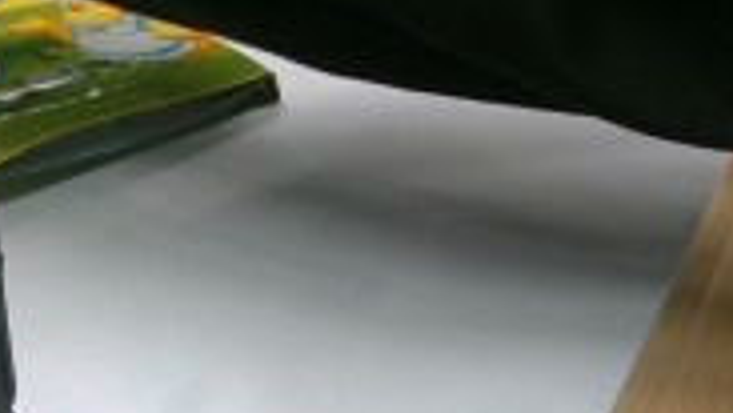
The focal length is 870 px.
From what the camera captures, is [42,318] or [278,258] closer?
[42,318]

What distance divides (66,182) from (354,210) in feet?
0.301

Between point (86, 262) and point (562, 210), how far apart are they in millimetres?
149

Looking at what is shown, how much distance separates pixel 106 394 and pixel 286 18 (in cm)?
10.0

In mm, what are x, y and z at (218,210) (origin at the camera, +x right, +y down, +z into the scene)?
(-46, 1, 268)

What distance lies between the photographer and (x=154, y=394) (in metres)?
0.206

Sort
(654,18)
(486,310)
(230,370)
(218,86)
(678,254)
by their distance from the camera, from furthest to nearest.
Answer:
1. (218,86)
2. (678,254)
3. (486,310)
4. (230,370)
5. (654,18)

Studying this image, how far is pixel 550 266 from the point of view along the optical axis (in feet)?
0.849

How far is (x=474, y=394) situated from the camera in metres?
0.215

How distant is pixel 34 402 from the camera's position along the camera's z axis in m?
0.200

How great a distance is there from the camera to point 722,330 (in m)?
0.270

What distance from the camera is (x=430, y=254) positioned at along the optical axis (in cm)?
25.8

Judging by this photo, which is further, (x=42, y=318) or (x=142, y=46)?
(x=142, y=46)

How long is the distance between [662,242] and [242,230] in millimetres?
131

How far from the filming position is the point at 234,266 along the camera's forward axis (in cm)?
24.6

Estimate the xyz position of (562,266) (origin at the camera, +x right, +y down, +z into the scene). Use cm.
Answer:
(5.8, 1.8, 25.9)

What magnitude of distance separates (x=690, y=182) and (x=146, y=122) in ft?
0.612

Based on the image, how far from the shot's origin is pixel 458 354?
8.90 inches

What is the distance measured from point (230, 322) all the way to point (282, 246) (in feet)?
0.116

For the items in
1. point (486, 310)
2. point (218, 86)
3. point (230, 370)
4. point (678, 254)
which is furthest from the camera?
point (218, 86)

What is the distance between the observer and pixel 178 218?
0.263 metres

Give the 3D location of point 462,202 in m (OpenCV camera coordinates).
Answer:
(0.031, -0.001, 0.281)
